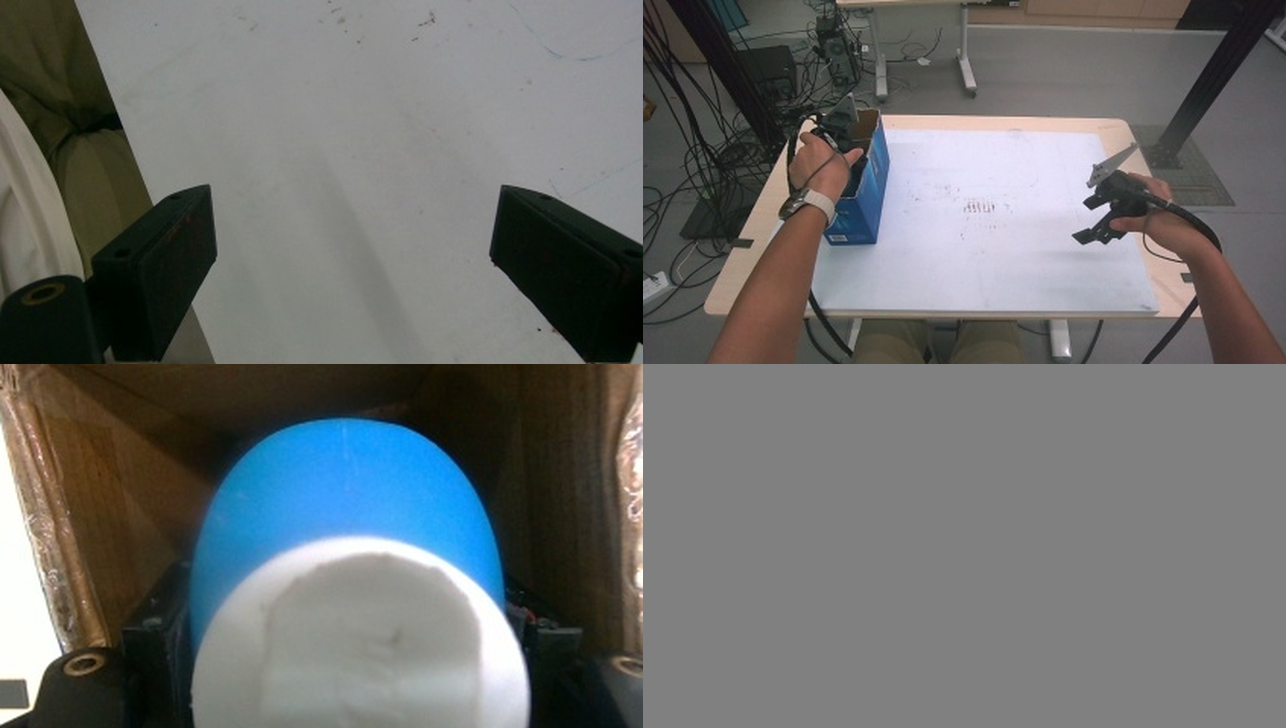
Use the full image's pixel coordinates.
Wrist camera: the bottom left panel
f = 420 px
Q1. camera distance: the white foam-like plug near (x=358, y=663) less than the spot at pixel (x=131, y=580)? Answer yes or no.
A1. yes

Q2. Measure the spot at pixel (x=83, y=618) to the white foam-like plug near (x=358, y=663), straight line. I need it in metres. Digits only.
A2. 0.045

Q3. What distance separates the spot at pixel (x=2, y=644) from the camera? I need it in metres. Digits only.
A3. 0.267

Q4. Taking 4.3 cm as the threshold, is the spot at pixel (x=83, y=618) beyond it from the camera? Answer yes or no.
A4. yes

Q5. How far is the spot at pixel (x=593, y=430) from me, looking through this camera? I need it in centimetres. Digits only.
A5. 7.1

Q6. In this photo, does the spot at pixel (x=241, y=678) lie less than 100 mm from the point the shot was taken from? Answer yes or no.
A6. yes

